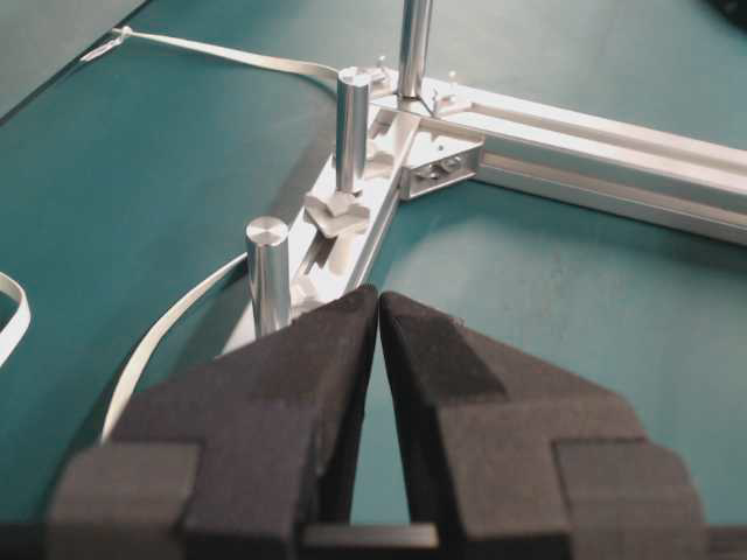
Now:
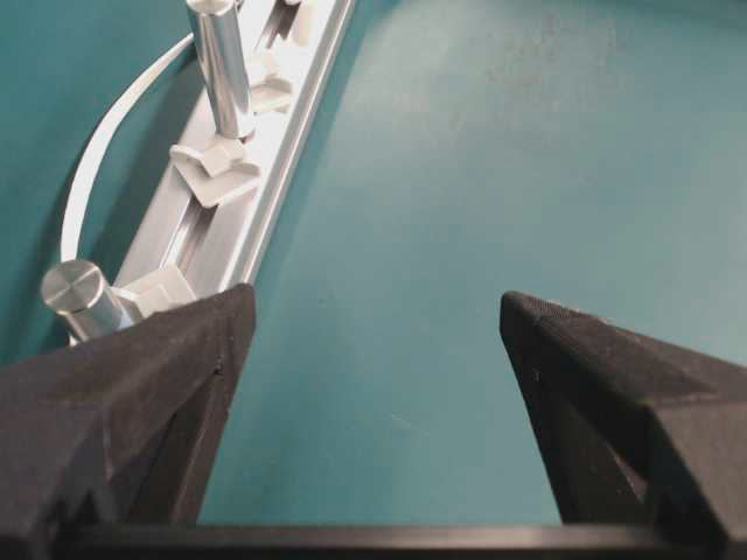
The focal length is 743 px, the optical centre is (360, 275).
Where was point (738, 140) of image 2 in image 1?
[738, 374]
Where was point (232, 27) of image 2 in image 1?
[283, 255]
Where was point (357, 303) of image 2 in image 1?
[376, 514]
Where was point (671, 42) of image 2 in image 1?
[670, 283]
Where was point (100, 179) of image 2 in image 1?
[144, 381]
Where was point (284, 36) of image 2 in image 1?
[321, 265]
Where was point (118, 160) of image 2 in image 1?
[162, 365]
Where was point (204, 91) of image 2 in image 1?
[249, 308]
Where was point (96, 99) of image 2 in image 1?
[148, 309]
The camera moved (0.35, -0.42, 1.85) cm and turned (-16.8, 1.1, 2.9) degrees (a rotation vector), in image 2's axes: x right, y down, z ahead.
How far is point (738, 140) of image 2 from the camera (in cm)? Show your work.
In image 1: (738, 374)
Lens distortion: small
Corrected for the turn = (738, 374) rotated by (16.8, -1.1, -2.9) degrees = (722, 136)
Shift in x = 722 - 738 = -16 px
Pixels from centre = 722 - 360 = 362 px
Depth = (focal length * move right - pixels from centre * move ahead) / shift = (743 * 0.35 - 362 * 1.85) / (-16) = (260.05 - 669.7) / (-16) = -409.65 / (-16) = 25.6 cm
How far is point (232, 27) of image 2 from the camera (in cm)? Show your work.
In image 1: (283, 255)
Lens distortion: small
Corrected for the turn = (283, 255) rotated by (16.8, -1.1, -2.9) degrees = (257, 33)
Shift in x = 257 - 232 = 25 px
Pixels from centre = 257 - 360 = -103 px
Depth = (focal length * move right - pixels from centre * move ahead) / shift = (743 * 0.35 - (-103) * 1.85) / 25 = (260.05 - (-190.55)) / 25 = 450.6 / 25 = 18.0 cm
